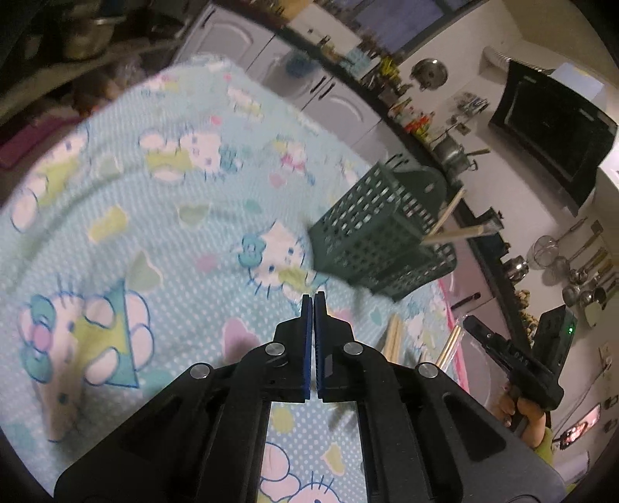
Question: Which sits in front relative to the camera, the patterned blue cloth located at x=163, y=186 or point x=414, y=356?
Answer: the patterned blue cloth located at x=163, y=186

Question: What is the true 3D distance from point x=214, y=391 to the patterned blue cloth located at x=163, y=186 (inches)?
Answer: 7.2 in

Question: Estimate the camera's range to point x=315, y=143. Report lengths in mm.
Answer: 496 mm

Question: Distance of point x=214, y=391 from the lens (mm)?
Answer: 61 mm

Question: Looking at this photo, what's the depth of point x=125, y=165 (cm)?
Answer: 15.5 cm

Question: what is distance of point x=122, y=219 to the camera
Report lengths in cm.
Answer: 13.5 cm

